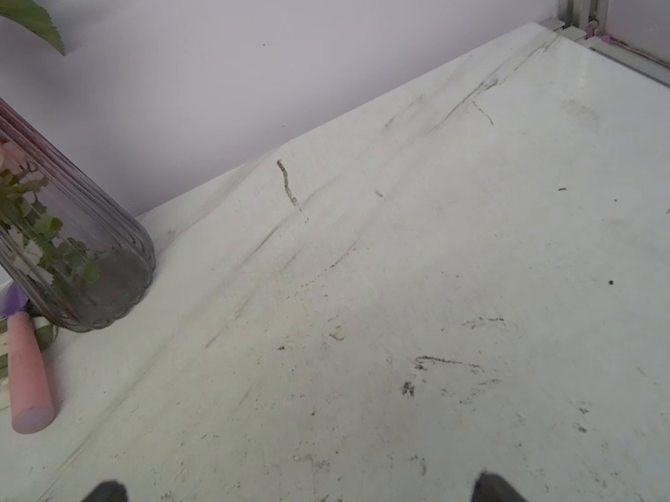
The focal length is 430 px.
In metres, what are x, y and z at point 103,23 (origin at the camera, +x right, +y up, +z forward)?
(-0.193, 0.177, 0.342)

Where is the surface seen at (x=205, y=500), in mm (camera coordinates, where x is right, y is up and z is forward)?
(-72, -129, 234)

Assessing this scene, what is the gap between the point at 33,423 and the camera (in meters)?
0.28

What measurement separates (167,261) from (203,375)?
0.408 feet

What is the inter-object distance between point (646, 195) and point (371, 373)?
19.6 cm

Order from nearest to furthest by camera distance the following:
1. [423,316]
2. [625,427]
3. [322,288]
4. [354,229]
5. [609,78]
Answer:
1. [625,427]
2. [423,316]
3. [322,288]
4. [354,229]
5. [609,78]

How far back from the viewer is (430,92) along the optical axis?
1.355 feet

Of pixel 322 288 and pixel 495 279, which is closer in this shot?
pixel 495 279

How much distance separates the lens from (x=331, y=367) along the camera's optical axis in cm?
26.5

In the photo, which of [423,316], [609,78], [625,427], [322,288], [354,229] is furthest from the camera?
[609,78]

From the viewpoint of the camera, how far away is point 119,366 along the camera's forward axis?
0.31m

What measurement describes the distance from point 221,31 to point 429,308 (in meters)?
0.28

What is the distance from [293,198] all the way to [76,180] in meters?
0.17

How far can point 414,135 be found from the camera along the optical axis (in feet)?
1.25

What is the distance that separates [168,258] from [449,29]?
0.34m

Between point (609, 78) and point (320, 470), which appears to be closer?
point (320, 470)

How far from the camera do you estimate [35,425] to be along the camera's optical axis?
0.28 meters

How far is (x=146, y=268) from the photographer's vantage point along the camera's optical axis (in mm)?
348

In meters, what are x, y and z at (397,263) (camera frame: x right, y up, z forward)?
(0.041, -0.008, 0.301)

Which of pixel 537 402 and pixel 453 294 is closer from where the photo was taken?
pixel 537 402

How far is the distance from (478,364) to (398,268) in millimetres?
79

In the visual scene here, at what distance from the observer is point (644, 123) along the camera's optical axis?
31.9 centimetres

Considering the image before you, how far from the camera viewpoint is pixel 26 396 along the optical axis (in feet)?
0.93
